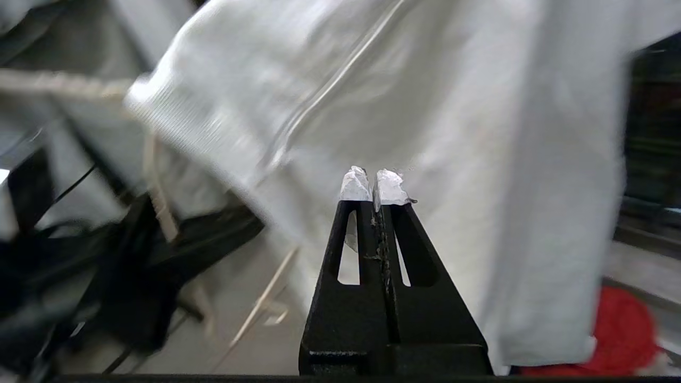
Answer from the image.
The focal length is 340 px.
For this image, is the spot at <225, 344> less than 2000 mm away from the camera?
Yes.
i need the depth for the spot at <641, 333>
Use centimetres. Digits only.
47.5
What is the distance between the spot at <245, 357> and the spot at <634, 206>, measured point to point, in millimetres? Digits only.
1084
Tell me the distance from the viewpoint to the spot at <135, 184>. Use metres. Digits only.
0.840
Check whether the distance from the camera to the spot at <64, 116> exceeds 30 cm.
Yes.
